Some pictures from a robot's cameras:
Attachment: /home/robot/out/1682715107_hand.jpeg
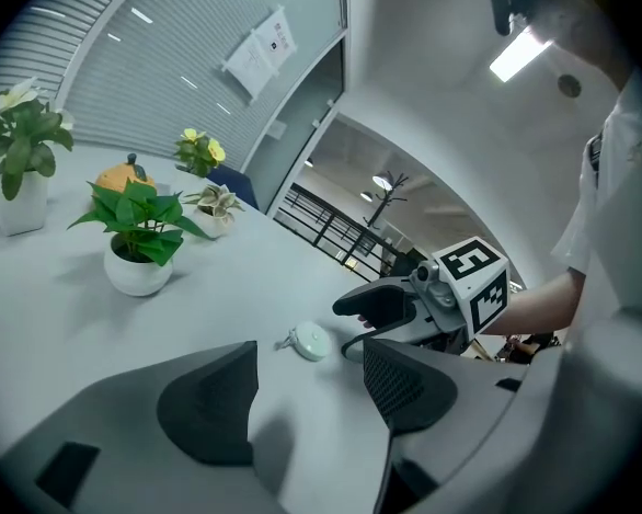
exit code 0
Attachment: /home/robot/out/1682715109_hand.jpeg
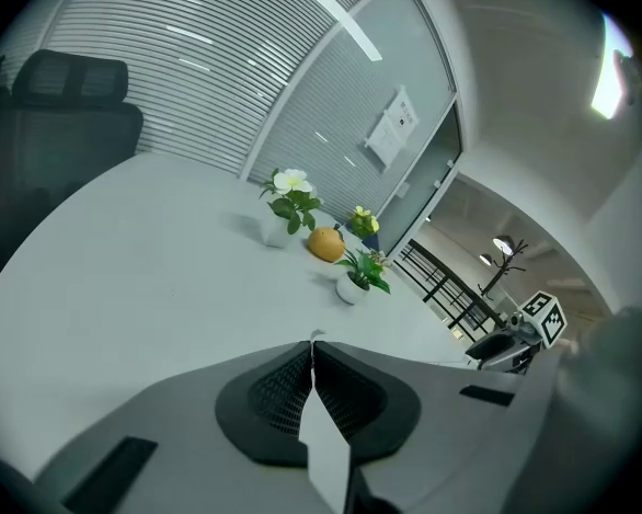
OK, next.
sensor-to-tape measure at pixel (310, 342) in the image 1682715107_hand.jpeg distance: 0.17 m
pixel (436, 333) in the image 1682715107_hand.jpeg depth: 0.14 m
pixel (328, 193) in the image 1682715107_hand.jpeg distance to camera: 3.28 m
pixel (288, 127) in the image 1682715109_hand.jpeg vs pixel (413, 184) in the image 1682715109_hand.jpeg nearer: Pixel (288, 127) in the image 1682715109_hand.jpeg
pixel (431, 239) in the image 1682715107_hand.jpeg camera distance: 3.16 m
